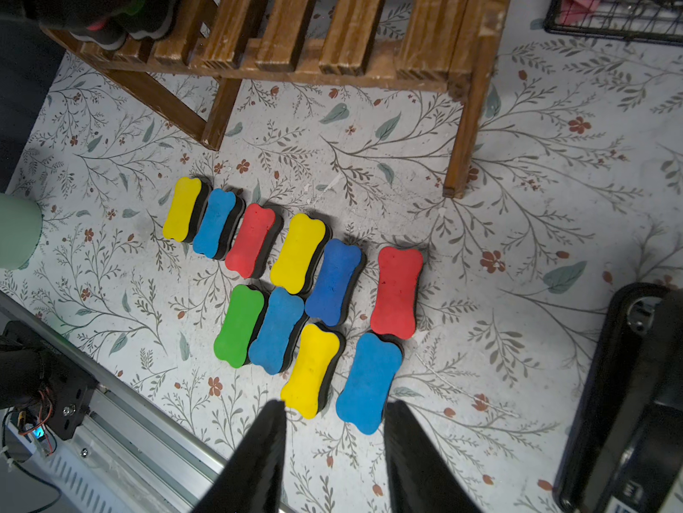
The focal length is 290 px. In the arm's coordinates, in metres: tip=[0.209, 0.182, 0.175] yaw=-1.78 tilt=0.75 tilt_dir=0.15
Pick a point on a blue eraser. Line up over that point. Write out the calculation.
Blue eraser: pixel (377, 362)
Where the gripper would land: (396, 361)
Gap right in the image ≈ -0.016 m
Gap up in the image ≈ -0.001 m
Image right, in the arm's axes = (cos(yaw), sin(yaw)) = (cos(-1.78), sin(-1.78)) = (-0.208, -0.978)
Image up, in the arm's axes = (-sin(yaw), cos(yaw)) = (0.978, -0.208)
Move = gap right · image right + gap up · image up = -0.016 · (-0.208, -0.978) + (-0.001) · (0.978, -0.208) = (0.002, 0.016) m
New position = tip + move = (0.209, 0.182) + (0.002, 0.016) = (0.211, 0.198) m
Distance to move = √(0.002² + 0.016²) = 0.016 m
Lined up before the move (within 0.02 m)? 0.016 < 0.02, so yes
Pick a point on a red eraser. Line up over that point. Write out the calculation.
Red eraser: pixel (400, 263)
Where the gripper would land: (396, 361)
Gap right in the image ≈ 0.006 m
Gap up in the image ≈ 0.075 m
Image right, in the arm's axes = (cos(yaw), sin(yaw)) = (cos(-1.78), sin(-1.78)) = (-0.208, -0.978)
Image up, in the arm's axes = (-sin(yaw), cos(yaw)) = (0.978, -0.208)
Move = gap right · image right + gap up · image up = 0.006 · (-0.208, -0.978) + 0.075 · (0.978, -0.208) = (0.072, -0.021) m
New position = tip + move = (0.209, 0.182) + (0.072, -0.021) = (0.281, 0.161) m
Distance to move = √(0.072² + (-0.021)²) = 0.075 m
Lined up before the move (within 0.02 m)? 0.075 ≥ 0.02, so no
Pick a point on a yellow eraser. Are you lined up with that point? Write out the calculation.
Yellow eraser: pixel (306, 389)
Where the gripper would land: (396, 361)
Gap right in the image ≈ -0.080 m
Gap up in the image ≈ -0.025 m
Image right, in the arm's axes = (cos(yaw), sin(yaw)) = (cos(-1.78), sin(-1.78)) = (-0.208, -0.978)
Image up, in the arm's axes = (-sin(yaw), cos(yaw)) = (0.978, -0.208)
Move = gap right · image right + gap up · image up = -0.080 · (-0.208, -0.978) + (-0.025) · (0.978, -0.208) = (-0.008, 0.083) m
New position = tip + move = (0.209, 0.182) + (-0.008, 0.083) = (0.201, 0.265) m
Distance to move = √((-0.008)² + 0.083²) = 0.083 m
Lined up (within 0.02 m)? 0.083 ≥ 0.02, so no
